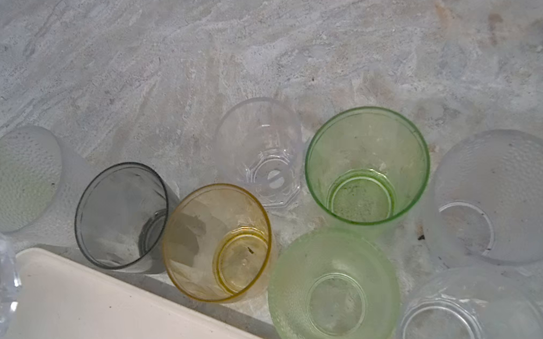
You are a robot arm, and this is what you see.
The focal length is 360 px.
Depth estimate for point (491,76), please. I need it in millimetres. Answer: 320
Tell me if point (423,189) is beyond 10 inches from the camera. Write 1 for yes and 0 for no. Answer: 0
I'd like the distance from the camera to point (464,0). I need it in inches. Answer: 13.9
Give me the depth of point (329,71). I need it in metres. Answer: 0.354
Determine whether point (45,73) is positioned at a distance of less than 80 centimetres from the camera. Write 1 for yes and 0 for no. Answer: 1
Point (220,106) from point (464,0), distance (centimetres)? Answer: 23.6
